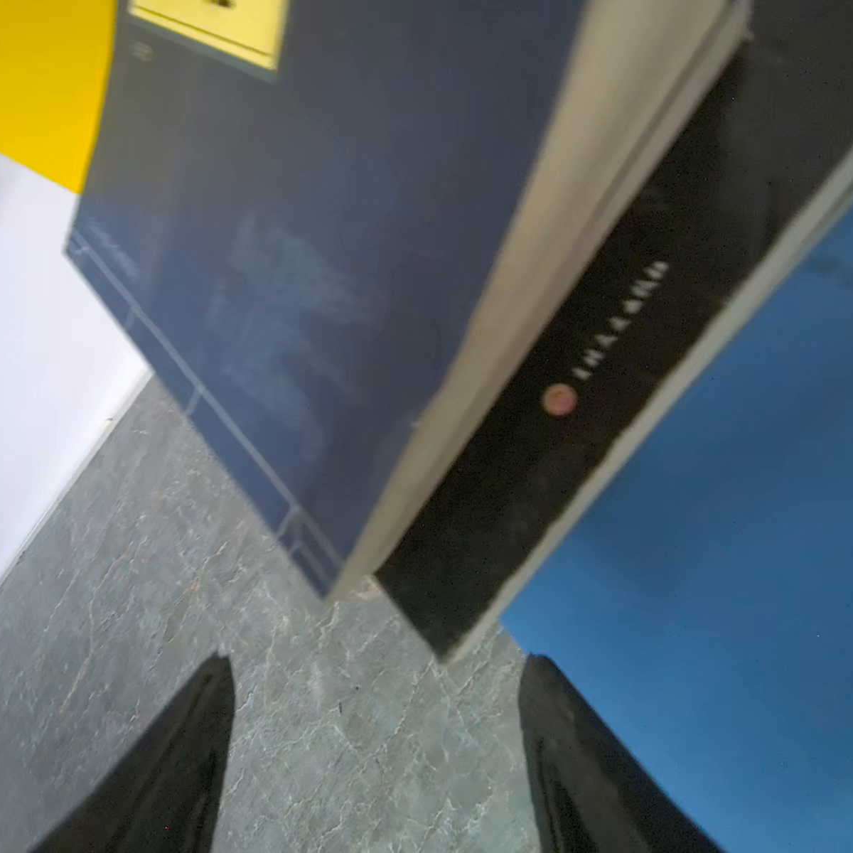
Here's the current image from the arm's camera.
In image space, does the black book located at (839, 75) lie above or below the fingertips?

above

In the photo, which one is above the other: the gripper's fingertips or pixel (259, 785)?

the gripper's fingertips

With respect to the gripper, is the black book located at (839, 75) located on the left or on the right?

right

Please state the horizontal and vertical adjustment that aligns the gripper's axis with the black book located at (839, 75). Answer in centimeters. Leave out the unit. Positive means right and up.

[7.9, 9.8]

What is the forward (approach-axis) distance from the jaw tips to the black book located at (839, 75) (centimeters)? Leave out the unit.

3.3

